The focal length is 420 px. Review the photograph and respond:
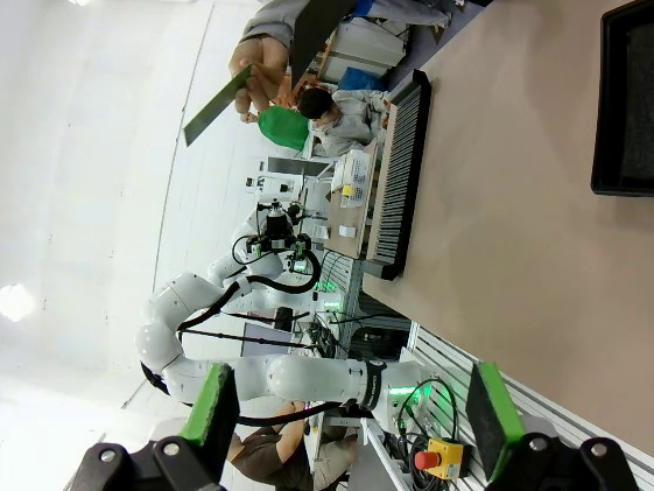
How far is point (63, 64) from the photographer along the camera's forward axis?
186.70 inches

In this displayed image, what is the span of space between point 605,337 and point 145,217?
18.377 feet

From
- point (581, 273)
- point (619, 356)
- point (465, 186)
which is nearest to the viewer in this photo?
point (619, 356)

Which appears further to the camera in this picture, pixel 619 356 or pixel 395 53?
pixel 395 53

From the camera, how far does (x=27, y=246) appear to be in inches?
183.52

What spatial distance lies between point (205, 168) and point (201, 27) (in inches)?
85.32

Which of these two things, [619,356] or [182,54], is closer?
[619,356]

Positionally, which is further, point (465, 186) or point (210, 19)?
point (210, 19)

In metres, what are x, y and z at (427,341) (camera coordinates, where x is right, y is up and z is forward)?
(0.260, -0.248, 1.051)

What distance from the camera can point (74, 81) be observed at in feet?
15.79

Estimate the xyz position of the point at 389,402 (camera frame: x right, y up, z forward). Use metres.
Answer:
(0.155, -0.391, 0.987)

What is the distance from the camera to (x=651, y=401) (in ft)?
0.82

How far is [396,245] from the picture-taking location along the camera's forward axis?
2.932 ft

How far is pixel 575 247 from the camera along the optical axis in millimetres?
387

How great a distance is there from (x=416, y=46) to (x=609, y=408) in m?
4.70

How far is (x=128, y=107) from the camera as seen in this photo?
509.3 centimetres

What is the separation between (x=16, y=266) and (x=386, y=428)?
5664 mm

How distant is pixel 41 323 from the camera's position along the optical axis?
4.72 meters

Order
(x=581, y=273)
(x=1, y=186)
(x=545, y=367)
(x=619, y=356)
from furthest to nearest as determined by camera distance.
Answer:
1. (x=1, y=186)
2. (x=545, y=367)
3. (x=581, y=273)
4. (x=619, y=356)

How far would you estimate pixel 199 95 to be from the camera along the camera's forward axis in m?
5.40

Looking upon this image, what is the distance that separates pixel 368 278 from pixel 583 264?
81.7 centimetres

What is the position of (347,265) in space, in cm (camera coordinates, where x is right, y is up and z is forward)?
(11.1, -10.5, 221.9)

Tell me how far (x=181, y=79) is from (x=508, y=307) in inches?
229.88
